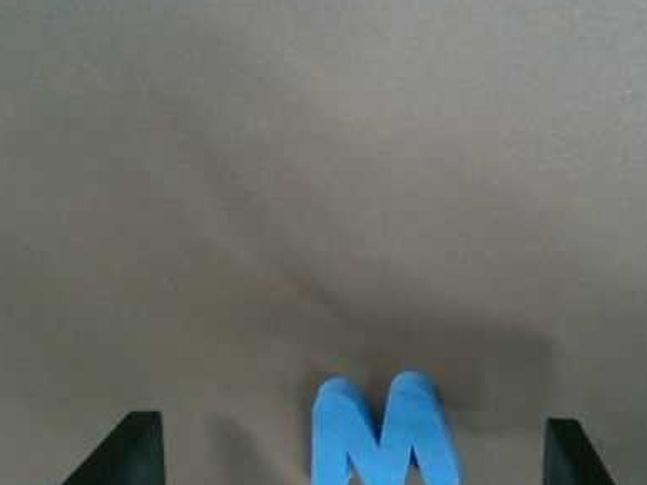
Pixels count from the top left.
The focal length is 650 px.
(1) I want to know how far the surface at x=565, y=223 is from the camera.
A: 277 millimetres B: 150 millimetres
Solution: B
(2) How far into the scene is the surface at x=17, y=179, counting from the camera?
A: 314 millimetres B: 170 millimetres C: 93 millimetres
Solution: B
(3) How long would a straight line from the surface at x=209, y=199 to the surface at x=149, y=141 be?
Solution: 20 millimetres.
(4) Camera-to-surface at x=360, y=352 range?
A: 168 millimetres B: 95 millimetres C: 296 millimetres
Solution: A
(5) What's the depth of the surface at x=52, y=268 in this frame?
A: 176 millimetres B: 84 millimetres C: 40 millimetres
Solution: A
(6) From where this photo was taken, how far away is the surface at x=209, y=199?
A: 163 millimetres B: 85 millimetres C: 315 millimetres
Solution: A
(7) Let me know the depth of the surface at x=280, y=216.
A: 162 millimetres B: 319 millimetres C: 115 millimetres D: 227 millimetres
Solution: A
